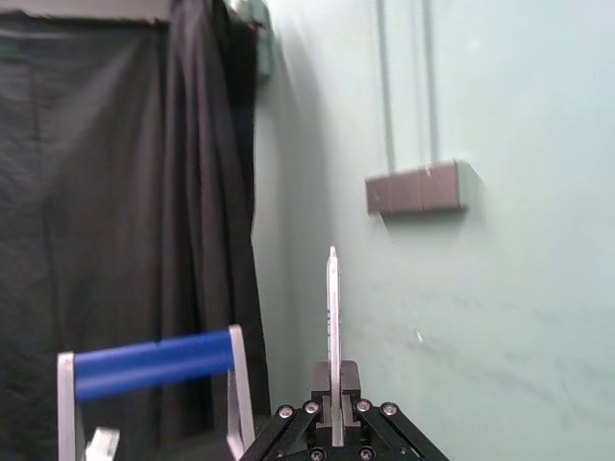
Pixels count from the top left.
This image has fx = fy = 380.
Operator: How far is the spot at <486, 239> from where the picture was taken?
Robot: approx. 69.8 cm
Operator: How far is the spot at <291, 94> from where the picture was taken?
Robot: approx. 126.8 cm
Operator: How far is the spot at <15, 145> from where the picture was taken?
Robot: approx. 117.5 cm
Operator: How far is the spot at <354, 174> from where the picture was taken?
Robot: approx. 101.6 cm
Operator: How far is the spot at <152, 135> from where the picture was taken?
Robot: approx. 123.0 cm
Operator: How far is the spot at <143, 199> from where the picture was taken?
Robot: approx. 123.0 cm
